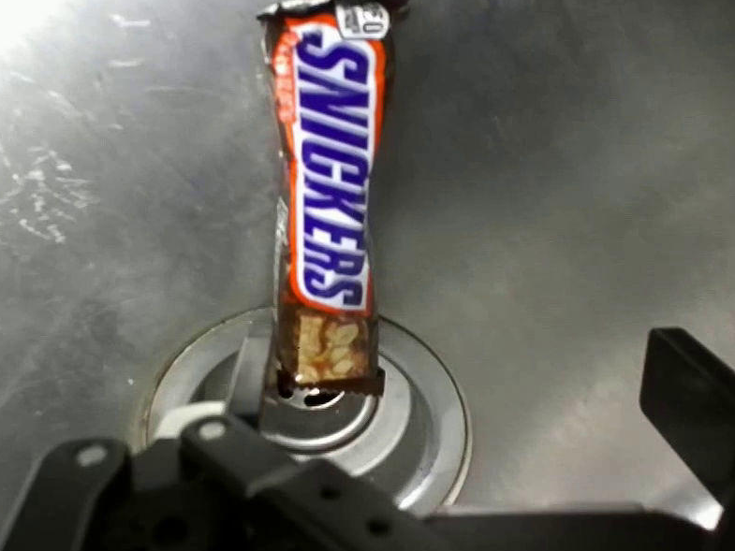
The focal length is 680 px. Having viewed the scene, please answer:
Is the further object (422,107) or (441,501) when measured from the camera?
(441,501)

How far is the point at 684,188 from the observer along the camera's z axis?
210 millimetres

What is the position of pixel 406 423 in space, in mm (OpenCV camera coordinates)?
(14, 55, 252)

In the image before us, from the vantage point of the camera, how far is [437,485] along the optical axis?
25.5cm

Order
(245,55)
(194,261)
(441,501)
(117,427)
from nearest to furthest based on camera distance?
(245,55)
(194,261)
(117,427)
(441,501)

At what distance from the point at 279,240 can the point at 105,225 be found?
2.10 inches

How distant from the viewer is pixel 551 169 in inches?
8.08

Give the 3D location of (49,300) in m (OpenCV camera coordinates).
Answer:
(-0.099, 0.008, 0.207)

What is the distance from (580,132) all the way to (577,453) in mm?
116

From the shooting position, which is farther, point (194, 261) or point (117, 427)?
point (117, 427)

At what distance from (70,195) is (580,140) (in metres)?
0.149

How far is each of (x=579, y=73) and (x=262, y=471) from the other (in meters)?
0.148

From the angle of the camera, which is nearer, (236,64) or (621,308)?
(236,64)

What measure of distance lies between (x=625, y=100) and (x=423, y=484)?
15.0cm

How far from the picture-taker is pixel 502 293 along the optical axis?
0.221m

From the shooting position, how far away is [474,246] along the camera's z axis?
0.703 feet

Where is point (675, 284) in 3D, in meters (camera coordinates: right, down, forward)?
(0.098, 0.003, 0.223)

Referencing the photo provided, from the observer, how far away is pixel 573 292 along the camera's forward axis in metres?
0.223

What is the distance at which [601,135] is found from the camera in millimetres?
202

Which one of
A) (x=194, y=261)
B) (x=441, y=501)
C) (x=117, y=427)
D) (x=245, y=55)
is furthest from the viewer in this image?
(x=441, y=501)

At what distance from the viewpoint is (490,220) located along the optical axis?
211mm

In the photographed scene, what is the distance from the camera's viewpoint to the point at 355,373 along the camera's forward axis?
209 millimetres

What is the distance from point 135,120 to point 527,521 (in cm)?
14.9
